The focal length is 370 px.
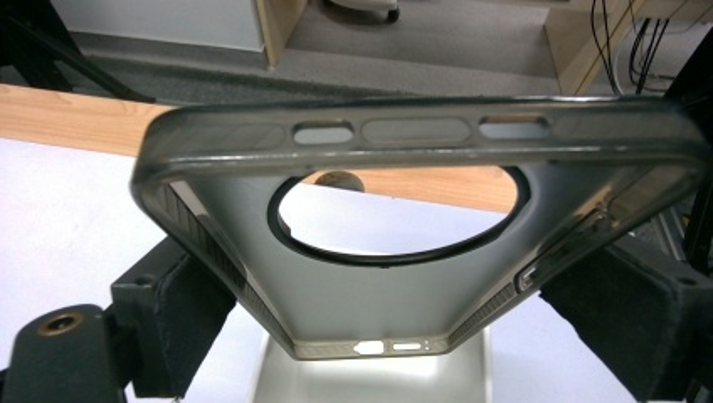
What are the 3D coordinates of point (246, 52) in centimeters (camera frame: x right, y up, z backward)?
(-42.8, 59.1, -143.3)

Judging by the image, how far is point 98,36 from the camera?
1.408m

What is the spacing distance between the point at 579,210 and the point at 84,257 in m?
0.331

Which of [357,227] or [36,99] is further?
[36,99]

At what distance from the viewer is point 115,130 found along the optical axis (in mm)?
386

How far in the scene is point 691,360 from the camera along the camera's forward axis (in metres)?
0.063

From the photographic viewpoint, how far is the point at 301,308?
103mm

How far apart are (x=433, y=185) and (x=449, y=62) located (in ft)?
4.416

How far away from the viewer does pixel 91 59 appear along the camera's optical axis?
1.445 m

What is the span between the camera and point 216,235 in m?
0.066

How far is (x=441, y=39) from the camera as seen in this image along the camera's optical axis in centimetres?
161.6

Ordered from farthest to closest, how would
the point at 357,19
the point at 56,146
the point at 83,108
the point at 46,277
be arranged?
the point at 357,19, the point at 83,108, the point at 56,146, the point at 46,277

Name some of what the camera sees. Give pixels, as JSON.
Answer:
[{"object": "see-through phone case", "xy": [404, 252]}]

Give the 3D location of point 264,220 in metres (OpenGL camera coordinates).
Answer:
(-0.016, -0.003, -0.063)

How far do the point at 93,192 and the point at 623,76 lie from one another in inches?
66.33

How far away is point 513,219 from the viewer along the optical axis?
6.5cm

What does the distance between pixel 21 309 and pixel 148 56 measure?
4.915ft

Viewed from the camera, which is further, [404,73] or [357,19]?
[357,19]
